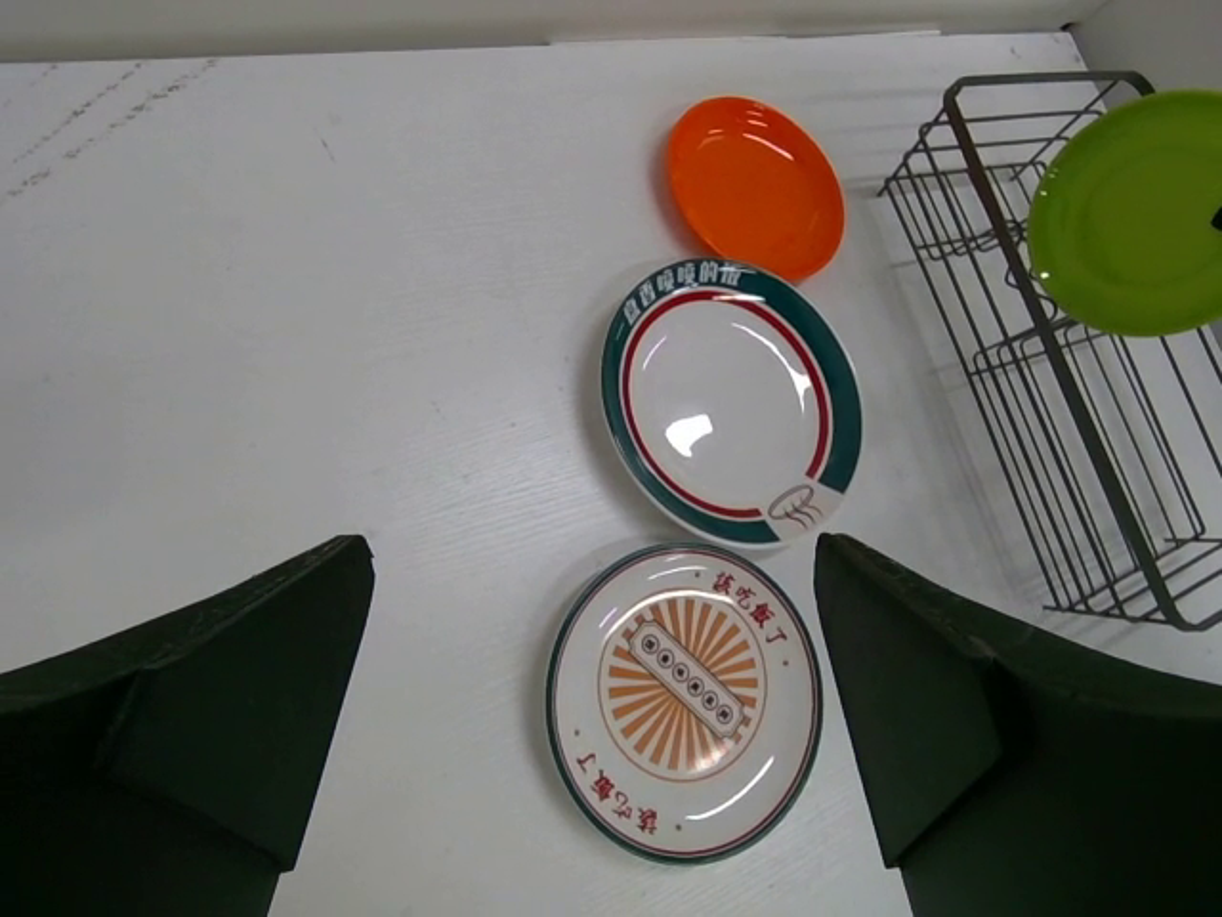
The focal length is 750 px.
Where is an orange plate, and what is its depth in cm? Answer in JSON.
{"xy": [753, 182], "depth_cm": 55.9}
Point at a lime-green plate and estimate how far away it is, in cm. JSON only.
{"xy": [1127, 209], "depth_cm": 48.9}
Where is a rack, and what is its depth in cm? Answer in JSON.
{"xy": [1104, 459], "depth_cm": 48.7}
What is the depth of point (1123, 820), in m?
0.06
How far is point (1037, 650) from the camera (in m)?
0.09
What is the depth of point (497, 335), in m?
0.46
